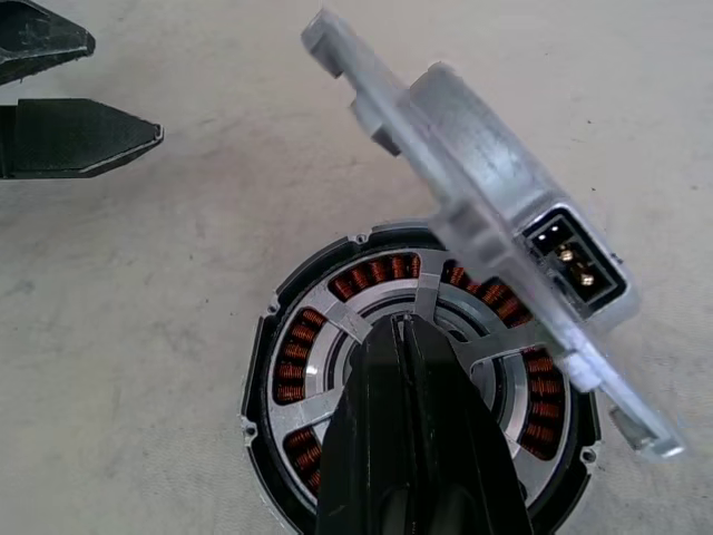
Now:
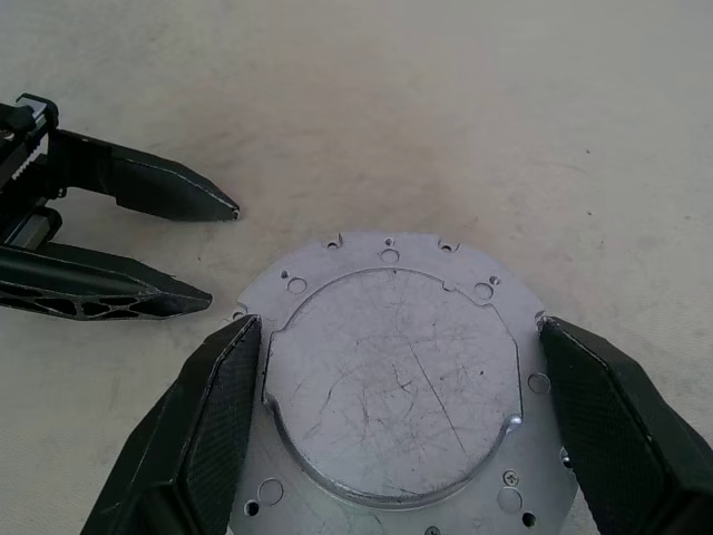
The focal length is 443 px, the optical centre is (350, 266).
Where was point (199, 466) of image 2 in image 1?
on the gripper
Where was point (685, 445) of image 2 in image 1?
on the gripper
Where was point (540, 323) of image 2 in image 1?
on the gripper
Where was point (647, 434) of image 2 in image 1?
on the gripper
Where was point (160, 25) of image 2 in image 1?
out of view
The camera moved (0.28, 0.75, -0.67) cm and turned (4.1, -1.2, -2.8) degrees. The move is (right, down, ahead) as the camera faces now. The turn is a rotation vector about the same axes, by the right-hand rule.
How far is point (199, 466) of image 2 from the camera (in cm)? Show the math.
In image 1: it moves with the camera, so can't triangulate
Depth by eye: about 6.5 cm
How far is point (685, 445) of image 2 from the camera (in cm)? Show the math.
In image 1: it moves with the camera, so can't triangulate
Depth by eye: about 6.2 cm
